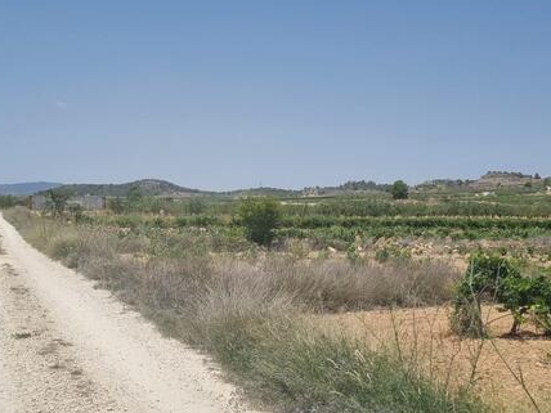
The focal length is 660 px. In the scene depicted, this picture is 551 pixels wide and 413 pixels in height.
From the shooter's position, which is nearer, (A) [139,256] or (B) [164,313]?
(B) [164,313]

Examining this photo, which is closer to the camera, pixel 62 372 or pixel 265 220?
pixel 62 372

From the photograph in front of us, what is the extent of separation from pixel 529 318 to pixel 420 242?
34912 millimetres

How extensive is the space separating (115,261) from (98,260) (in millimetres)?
1042

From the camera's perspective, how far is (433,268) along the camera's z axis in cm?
1577

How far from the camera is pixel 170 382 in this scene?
24.3ft

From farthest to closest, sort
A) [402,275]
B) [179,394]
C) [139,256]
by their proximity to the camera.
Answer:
1. [139,256]
2. [402,275]
3. [179,394]

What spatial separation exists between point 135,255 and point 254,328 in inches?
456

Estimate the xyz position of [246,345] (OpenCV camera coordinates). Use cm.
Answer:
(-37, 173, 825)

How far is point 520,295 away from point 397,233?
45.4 metres

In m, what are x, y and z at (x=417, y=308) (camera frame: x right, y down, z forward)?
(2.94, 2.11, 14.00)

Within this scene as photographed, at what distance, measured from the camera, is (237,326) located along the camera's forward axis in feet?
29.3

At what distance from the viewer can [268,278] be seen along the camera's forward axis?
11639mm

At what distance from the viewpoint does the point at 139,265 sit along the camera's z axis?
15.8 meters

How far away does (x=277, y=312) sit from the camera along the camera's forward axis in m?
8.74

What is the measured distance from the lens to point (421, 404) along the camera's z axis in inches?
208

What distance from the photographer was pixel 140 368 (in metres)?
7.99

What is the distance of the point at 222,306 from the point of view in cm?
951

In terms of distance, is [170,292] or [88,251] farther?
[88,251]

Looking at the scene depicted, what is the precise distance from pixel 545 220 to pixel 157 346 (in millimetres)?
68808

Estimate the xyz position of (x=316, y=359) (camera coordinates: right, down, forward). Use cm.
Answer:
(40, 155, 674)

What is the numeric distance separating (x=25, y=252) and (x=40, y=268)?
639 centimetres

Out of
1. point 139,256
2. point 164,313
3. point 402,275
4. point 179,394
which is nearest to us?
point 179,394
